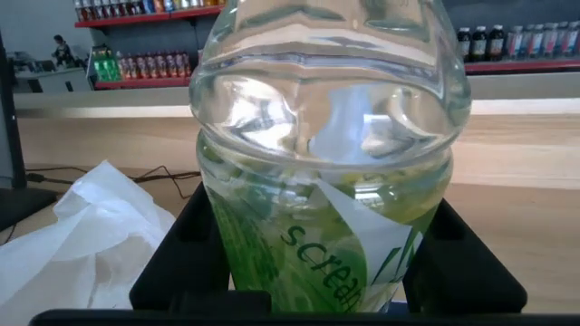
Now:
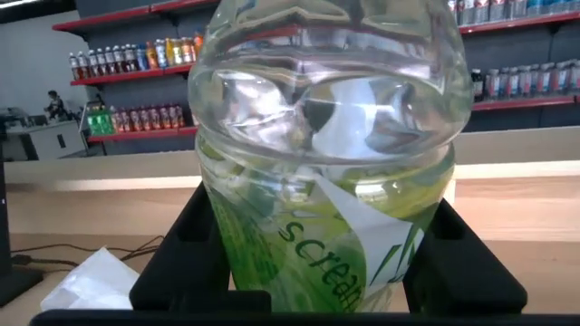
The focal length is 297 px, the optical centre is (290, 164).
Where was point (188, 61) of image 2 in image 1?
[195, 5]
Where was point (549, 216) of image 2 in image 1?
[540, 161]
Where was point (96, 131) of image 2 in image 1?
[103, 77]
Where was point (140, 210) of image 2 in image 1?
[144, 143]
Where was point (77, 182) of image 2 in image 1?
[84, 109]
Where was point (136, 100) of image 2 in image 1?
[142, 46]
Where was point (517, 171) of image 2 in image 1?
[510, 106]
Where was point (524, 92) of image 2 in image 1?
[546, 53]
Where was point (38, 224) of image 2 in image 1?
[49, 154]
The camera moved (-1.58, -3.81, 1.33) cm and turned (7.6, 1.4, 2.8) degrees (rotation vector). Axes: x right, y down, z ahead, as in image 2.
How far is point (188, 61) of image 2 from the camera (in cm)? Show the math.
Same point in image 1: (195, 5)
Lens distortion: small
Corrected for the turn = (195, 5) rotated by (-7.6, -1.4, -2.8) degrees = (186, 56)
Shift in y = 56 - 61 = -5 px, too small to triangulate
Estimated depth ≈ 175.8 cm
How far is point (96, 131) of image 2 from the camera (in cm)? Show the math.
Same point in image 1: (103, 77)
Lens distortion: small
Corrected for the turn = (103, 77) rotated by (-7.6, -1.4, -2.8) degrees = (95, 127)
Shift in y = 127 - 131 = -4 px, too small to triangulate
Estimated depth ≈ 185.9 cm
